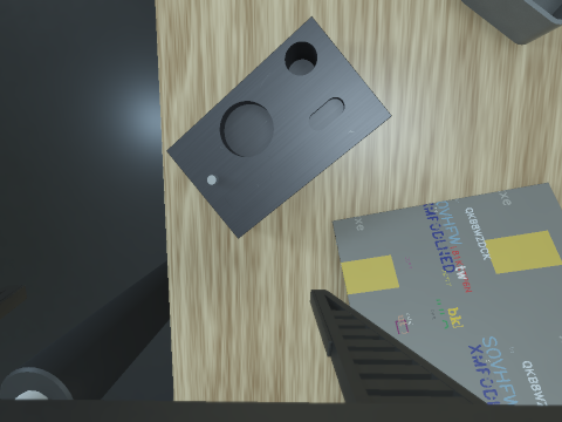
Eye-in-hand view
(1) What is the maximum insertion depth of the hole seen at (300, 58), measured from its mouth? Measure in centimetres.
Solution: approximately 4.3 centimeters
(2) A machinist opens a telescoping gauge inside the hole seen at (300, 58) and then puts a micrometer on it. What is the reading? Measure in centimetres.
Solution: approximately 2.3 centimeters
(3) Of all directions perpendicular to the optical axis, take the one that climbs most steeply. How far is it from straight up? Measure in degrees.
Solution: approximately 81 degrees
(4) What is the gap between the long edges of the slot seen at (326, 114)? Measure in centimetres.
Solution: approximately 1.3 centimeters
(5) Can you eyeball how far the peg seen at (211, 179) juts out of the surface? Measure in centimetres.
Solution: approximately 0.8 centimeters
